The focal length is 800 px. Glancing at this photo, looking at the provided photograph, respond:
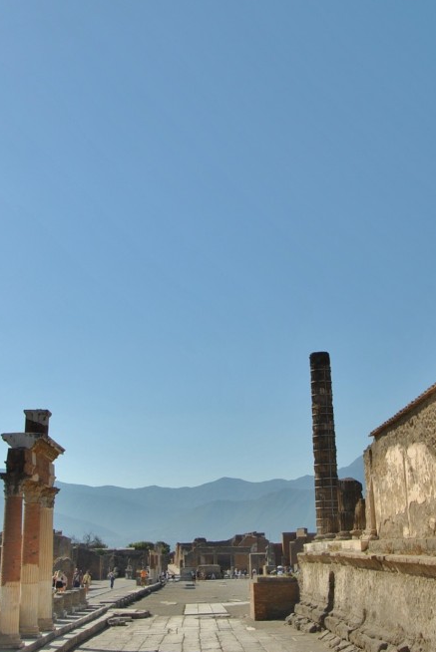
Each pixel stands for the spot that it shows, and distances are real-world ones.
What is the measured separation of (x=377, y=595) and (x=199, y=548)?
136 feet

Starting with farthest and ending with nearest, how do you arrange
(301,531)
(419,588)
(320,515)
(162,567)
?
(162,567)
(301,531)
(320,515)
(419,588)

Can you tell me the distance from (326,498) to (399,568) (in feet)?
37.5

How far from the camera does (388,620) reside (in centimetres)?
1094

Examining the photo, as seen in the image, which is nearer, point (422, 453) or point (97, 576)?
point (422, 453)

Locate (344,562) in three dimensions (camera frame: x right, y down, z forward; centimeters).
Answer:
(221, 411, 1413)

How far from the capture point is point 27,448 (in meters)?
13.9

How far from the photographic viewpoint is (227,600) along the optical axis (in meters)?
26.8

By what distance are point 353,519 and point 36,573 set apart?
10532 millimetres

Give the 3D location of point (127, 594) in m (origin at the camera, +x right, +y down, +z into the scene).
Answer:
(-3.02, 8.97, 27.54)

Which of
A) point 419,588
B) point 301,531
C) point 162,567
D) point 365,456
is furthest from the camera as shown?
point 162,567

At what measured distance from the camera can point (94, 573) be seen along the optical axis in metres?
42.9

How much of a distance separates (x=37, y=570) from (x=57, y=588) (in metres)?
9.61

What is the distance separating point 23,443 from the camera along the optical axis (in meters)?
13.9

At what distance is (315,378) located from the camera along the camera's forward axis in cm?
2270

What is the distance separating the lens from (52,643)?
13.7 m

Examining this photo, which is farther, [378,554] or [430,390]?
[378,554]

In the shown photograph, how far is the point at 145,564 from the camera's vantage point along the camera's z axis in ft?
153

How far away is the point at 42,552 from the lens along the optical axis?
51.1 feet

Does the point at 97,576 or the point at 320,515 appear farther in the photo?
the point at 97,576

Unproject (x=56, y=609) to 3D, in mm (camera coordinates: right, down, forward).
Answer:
(-3502, 6158, 17988)

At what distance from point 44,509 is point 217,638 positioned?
411 centimetres

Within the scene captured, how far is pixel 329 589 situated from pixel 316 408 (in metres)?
7.73
